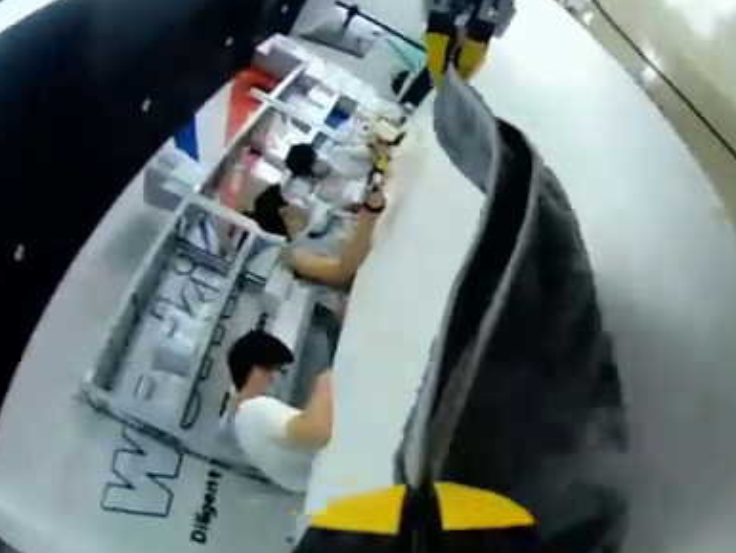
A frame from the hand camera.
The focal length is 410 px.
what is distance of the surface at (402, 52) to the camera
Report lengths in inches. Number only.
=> 94.4
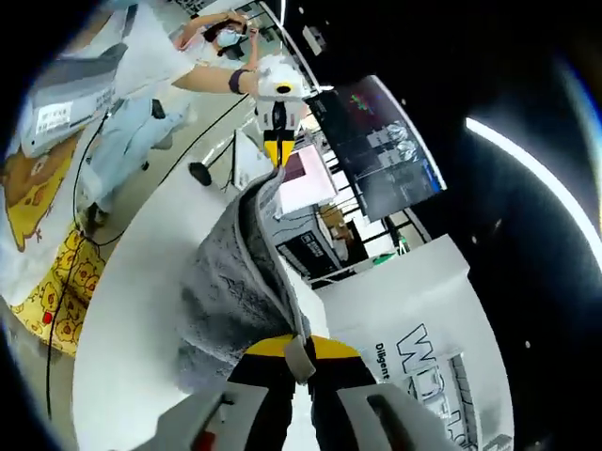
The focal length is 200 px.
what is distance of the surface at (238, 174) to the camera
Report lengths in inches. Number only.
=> 22.7
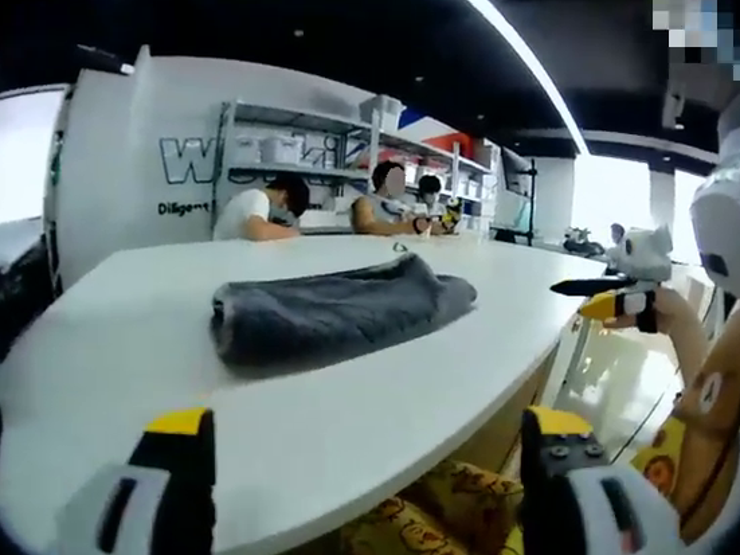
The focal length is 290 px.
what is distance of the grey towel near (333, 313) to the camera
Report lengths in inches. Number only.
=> 11.1
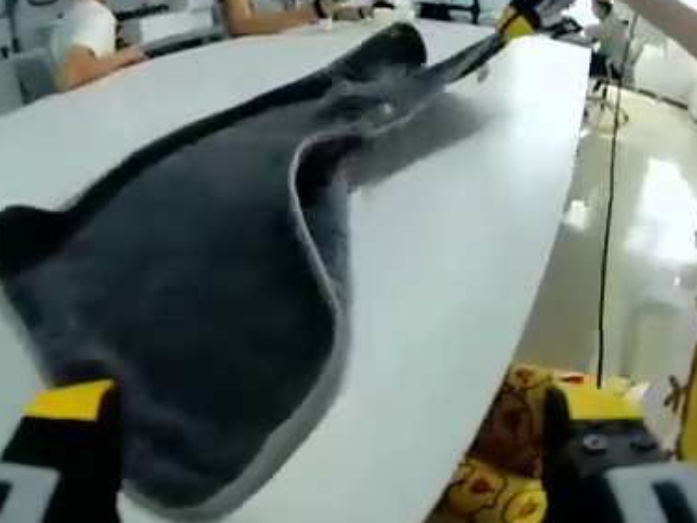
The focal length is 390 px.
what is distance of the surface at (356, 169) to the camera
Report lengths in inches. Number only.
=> 14.7
